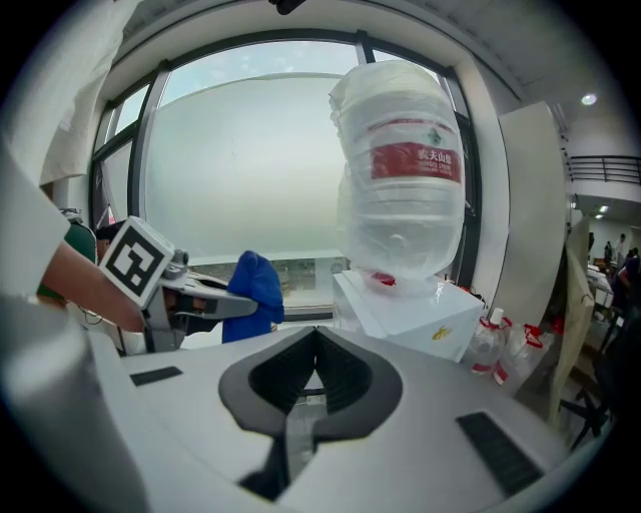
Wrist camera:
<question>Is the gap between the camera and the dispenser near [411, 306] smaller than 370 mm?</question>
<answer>yes</answer>
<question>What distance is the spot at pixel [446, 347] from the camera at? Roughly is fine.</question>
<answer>about 223 mm</answer>
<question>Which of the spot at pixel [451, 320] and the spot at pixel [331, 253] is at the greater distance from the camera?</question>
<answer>the spot at pixel [331, 253]</answer>
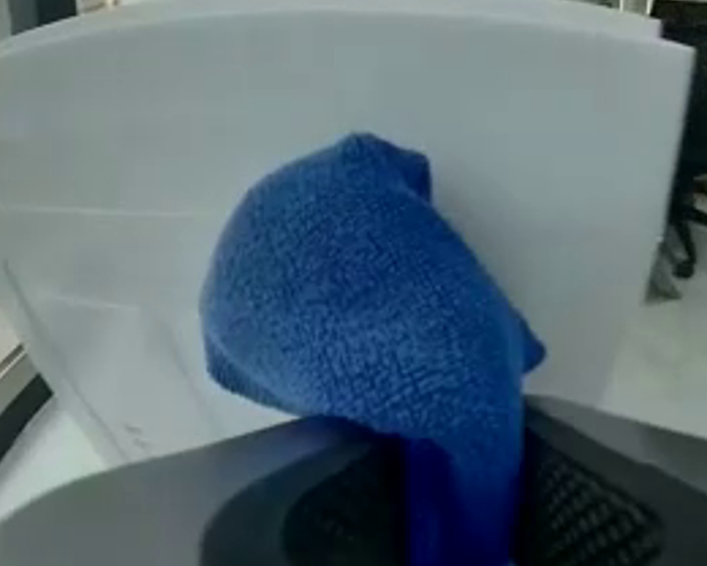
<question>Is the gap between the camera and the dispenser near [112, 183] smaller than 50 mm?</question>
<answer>no</answer>
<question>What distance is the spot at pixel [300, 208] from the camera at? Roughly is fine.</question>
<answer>about 97 mm</answer>
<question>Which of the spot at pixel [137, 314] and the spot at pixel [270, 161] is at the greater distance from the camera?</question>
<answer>the spot at pixel [137, 314]</answer>
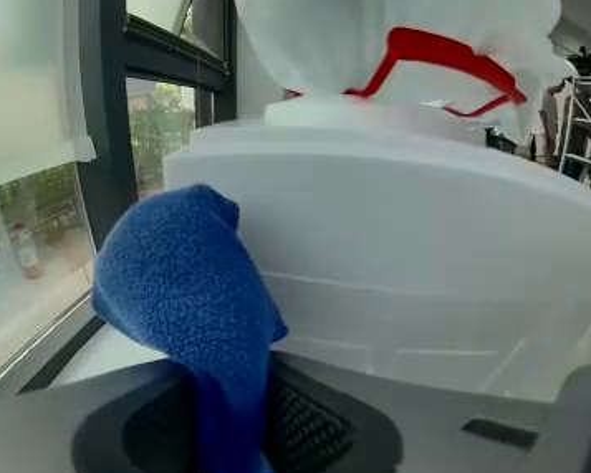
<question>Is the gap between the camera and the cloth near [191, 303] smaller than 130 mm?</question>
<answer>yes</answer>
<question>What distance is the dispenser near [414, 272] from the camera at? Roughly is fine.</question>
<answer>about 109 mm</answer>
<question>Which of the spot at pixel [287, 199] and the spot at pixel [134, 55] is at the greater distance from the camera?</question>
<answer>the spot at pixel [134, 55]</answer>
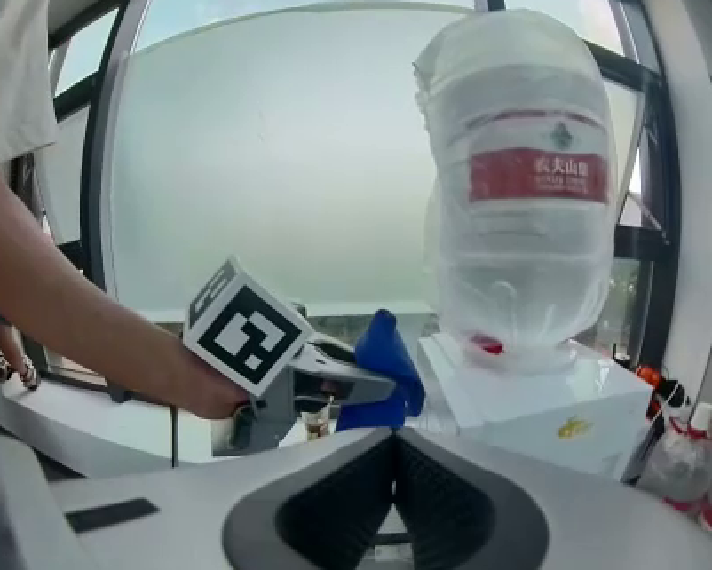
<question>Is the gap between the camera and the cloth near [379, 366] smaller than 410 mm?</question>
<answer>yes</answer>
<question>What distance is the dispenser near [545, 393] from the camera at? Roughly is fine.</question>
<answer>about 254 mm</answer>
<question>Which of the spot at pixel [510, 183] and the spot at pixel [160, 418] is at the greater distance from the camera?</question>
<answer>the spot at pixel [160, 418]</answer>
